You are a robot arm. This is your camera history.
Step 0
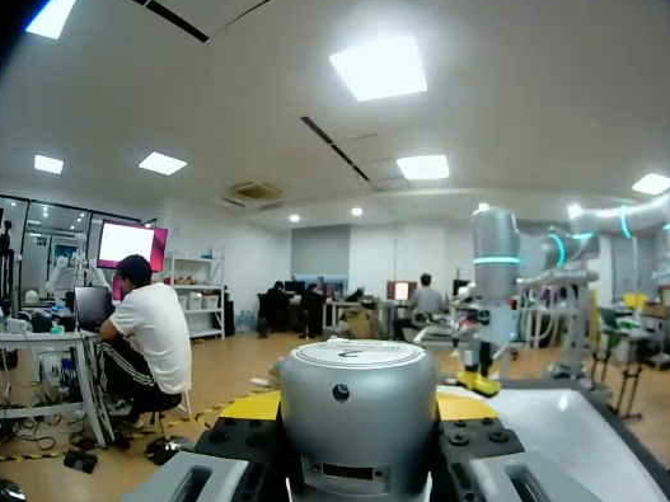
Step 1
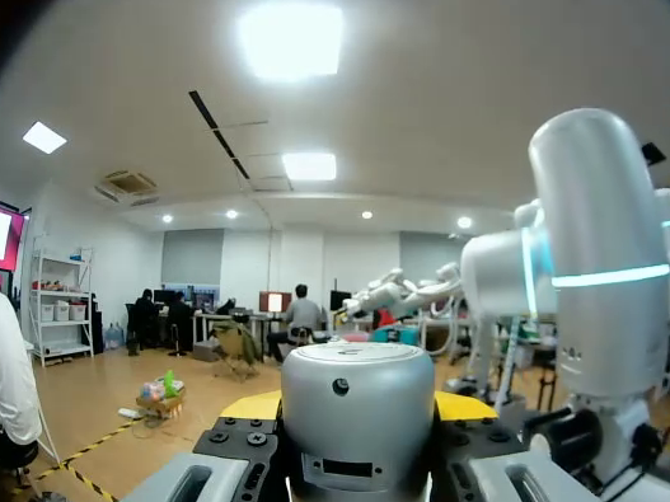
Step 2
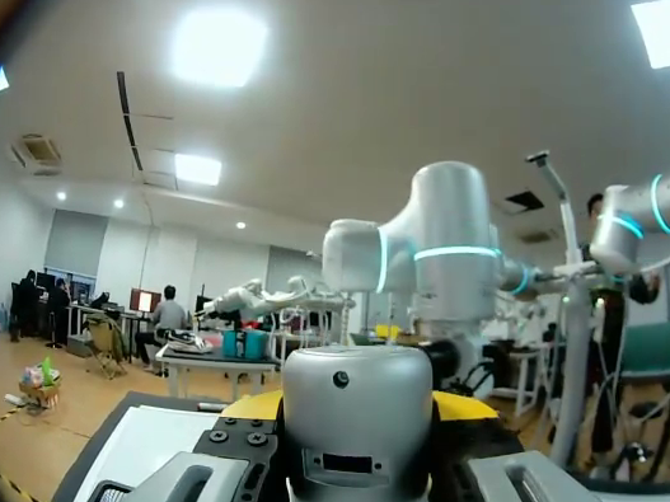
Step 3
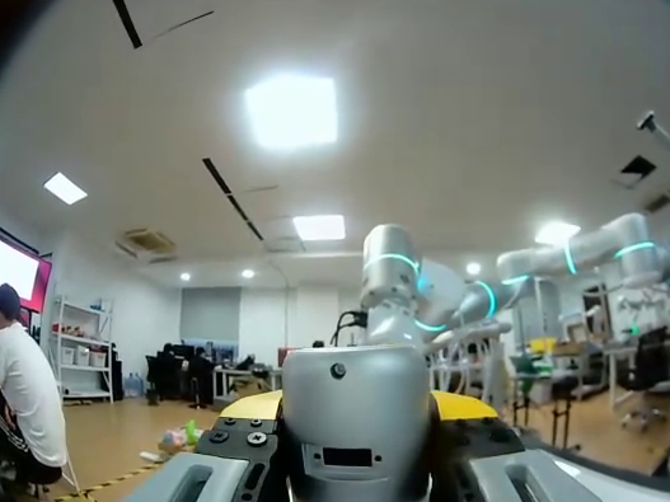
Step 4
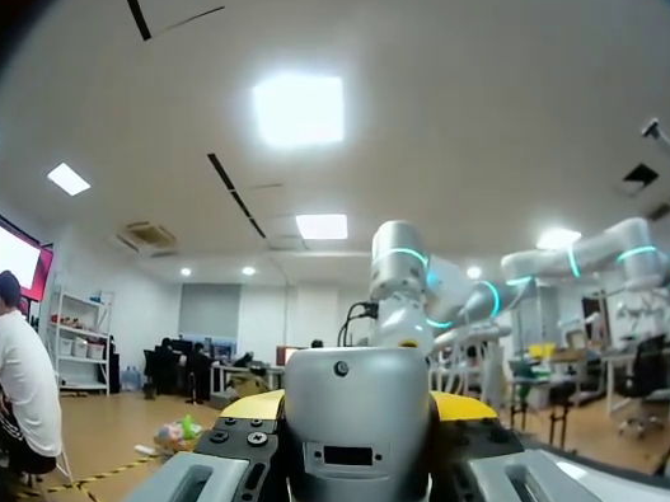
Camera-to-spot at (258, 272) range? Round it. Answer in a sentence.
It's about 4.8 metres away.

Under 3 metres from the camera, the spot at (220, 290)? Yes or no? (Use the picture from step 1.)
no

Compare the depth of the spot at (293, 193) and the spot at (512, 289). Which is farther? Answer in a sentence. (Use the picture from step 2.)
The spot at (293, 193) is farther.

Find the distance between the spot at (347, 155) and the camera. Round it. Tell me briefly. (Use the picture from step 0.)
3.2 metres or so.

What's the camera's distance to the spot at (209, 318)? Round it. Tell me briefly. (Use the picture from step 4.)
Approximately 4.8 metres.

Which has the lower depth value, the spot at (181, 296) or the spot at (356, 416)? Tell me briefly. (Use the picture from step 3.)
Looks like the spot at (356, 416).

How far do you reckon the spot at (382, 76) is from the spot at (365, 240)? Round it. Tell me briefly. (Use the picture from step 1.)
Somewhere around 3.3 metres.

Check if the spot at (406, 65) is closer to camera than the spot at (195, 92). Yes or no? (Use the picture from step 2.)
yes

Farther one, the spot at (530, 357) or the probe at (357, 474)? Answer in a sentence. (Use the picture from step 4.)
The more distant is the spot at (530, 357).

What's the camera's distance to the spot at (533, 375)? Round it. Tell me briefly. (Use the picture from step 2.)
2.3 metres or so.

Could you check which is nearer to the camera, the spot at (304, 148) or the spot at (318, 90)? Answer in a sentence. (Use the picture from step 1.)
The nearer one is the spot at (318, 90).

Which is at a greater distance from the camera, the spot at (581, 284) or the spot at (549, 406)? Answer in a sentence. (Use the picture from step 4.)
It would be the spot at (581, 284).

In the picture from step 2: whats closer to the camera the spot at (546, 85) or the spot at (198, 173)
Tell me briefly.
the spot at (546, 85)

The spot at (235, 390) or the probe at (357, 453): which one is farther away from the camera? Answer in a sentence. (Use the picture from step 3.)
It's the spot at (235, 390).

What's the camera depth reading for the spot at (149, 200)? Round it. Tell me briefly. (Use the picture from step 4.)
2.7 metres.

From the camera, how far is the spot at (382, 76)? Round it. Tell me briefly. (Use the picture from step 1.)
1.7 metres.

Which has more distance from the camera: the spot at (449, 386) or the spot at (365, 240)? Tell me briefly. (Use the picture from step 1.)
Looks like the spot at (365, 240).

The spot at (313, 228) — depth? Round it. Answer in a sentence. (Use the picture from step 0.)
The spot at (313, 228) sits about 5.9 metres away.

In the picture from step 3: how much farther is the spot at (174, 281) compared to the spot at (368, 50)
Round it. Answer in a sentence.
The spot at (174, 281) is 3.7 metres farther back.

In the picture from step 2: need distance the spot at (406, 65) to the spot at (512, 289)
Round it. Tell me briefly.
Approximately 1.6 metres.

